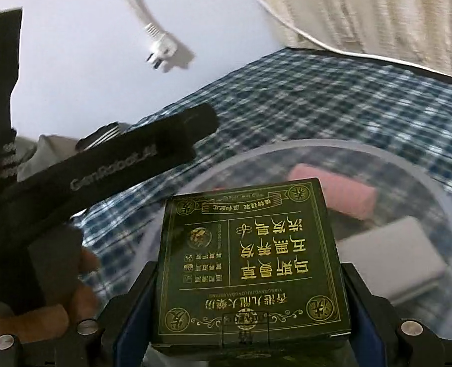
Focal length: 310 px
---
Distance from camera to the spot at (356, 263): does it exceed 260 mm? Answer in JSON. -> {"result": false}
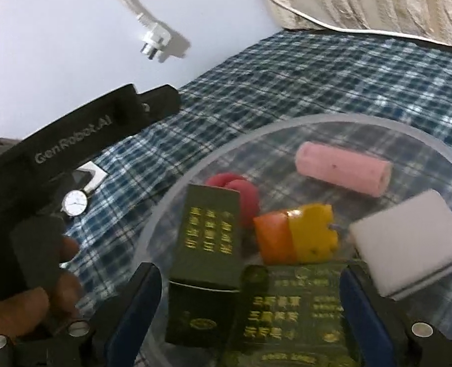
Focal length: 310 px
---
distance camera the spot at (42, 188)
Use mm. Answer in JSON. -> {"result_mm": 107}
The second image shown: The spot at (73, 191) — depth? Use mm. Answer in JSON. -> {"result_mm": 326}
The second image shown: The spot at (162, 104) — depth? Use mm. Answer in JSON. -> {"result_mm": 166}
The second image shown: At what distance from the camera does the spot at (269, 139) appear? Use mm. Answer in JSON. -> {"result_mm": 254}
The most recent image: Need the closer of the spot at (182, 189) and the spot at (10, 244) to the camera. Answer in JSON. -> {"result": "spot at (10, 244)"}
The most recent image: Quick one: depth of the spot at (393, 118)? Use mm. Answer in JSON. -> {"result_mm": 257}
